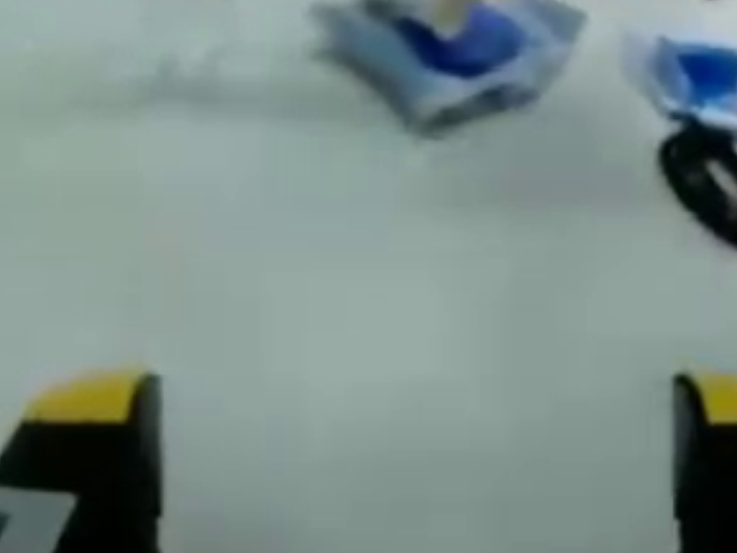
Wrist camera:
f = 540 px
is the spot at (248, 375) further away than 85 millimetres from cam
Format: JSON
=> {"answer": true}
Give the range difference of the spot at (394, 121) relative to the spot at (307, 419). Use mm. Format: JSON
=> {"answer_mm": 98}
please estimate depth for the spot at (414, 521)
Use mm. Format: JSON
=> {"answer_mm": 181}
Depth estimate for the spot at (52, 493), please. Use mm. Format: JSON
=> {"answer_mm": 75}
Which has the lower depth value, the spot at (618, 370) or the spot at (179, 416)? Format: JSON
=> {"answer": "spot at (179, 416)"}
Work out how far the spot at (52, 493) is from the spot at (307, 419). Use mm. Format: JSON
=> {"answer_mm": 124}
